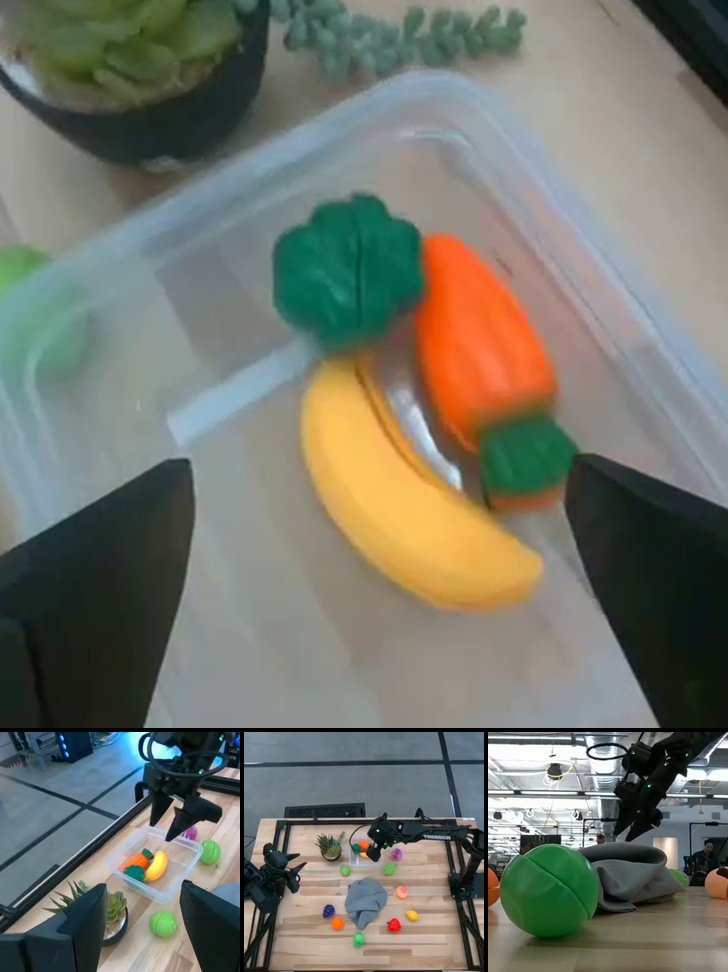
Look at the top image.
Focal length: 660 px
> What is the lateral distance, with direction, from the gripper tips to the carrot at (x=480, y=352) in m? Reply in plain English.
Approximately 0.04 metres to the right.
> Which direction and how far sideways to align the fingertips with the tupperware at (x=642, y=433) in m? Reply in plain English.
Looks like 0.10 metres to the right.
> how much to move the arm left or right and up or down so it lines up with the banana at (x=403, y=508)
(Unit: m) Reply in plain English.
0.01 metres to the right and 0.05 metres down to line up with the banana at (x=403, y=508).
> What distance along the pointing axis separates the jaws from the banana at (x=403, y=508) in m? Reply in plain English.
0.07 metres.
